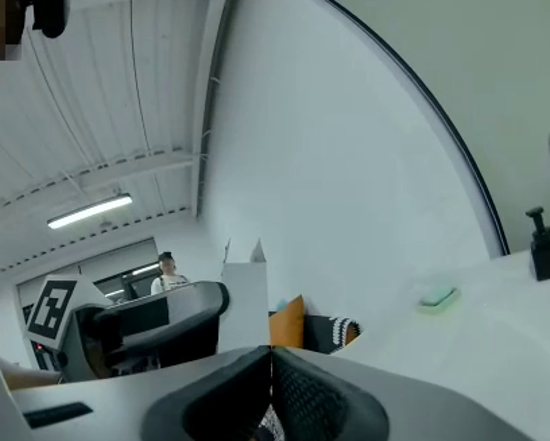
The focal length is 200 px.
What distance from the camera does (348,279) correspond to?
862mm

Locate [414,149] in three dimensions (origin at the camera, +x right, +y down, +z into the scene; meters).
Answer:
(0.394, -0.214, 0.510)

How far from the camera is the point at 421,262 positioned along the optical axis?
0.55 metres

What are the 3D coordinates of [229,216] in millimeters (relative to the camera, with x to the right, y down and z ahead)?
(-507, -50, 2268)

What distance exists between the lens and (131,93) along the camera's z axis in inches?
59.84

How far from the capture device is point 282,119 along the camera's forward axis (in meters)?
1.02

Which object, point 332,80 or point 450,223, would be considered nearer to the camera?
point 450,223

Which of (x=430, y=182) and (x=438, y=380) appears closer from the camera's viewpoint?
(x=438, y=380)

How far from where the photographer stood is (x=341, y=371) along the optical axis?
6.8cm

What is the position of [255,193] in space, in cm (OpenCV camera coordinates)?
(-14.6, -20.3, 152.9)

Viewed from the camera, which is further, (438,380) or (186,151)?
(186,151)

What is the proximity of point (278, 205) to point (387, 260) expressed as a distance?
75.5cm

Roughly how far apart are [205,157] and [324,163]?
213.5 centimetres

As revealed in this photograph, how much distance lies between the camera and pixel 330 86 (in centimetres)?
70.8

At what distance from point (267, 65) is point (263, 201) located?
0.84m

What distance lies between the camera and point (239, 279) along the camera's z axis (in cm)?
15.1

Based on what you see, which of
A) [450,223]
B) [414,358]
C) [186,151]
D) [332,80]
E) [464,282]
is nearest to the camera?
[414,358]

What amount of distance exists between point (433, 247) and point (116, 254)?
15.624 feet

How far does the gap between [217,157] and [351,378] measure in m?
2.33

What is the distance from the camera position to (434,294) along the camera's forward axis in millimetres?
425

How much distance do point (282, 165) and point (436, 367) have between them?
1.08 meters

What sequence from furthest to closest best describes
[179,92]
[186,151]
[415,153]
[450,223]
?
[186,151] > [179,92] > [415,153] > [450,223]

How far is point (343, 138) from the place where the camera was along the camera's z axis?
2.390ft
